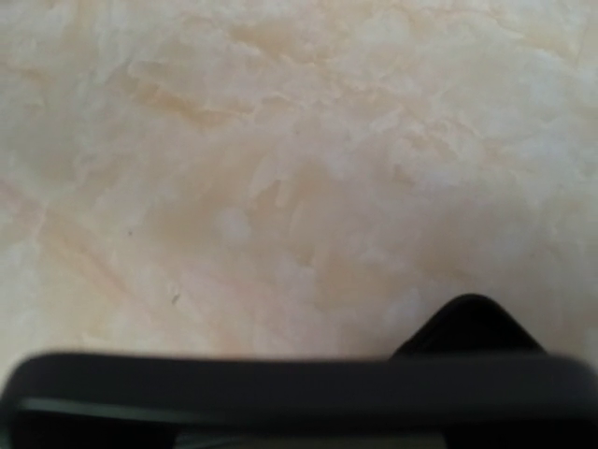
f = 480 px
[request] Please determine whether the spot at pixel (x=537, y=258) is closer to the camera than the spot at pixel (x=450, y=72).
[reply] yes
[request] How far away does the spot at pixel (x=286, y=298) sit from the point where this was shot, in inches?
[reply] 7.2
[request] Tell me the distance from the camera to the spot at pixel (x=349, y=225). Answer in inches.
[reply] 7.5
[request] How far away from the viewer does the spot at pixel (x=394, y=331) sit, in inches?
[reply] 6.9
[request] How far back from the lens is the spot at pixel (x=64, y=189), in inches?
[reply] 8.3
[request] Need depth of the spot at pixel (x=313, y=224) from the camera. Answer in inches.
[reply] 7.6
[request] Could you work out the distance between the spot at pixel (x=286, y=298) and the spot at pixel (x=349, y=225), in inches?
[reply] 1.5
